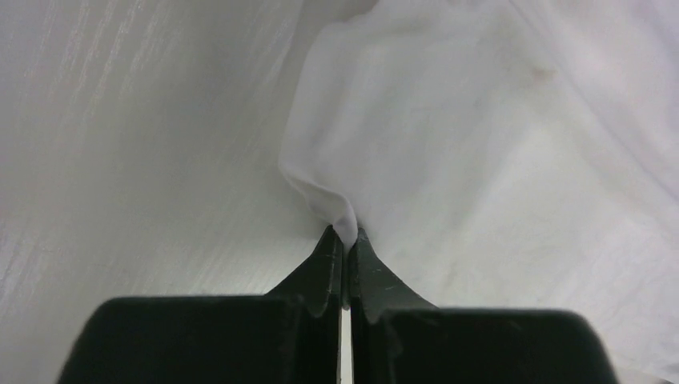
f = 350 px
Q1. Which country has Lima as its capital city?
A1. Lima is the capital city of Peru.

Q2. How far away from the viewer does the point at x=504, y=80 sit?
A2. Maybe 5 inches.

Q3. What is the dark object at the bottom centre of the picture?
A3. Gripper fingers

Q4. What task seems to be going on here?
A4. Picking up or folding fabric

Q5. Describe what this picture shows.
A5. A black two-fingered gripper is pinching a piece of white cloth above a pale grey surface.

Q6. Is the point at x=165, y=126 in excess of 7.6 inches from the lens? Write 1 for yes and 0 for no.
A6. 0

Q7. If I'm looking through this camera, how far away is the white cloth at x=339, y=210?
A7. I'd estimate 6 inches.

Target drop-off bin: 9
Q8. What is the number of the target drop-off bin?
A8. The target drop-off bin is number 9.

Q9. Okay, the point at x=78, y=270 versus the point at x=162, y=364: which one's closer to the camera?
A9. That would be the point at x=162, y=364.

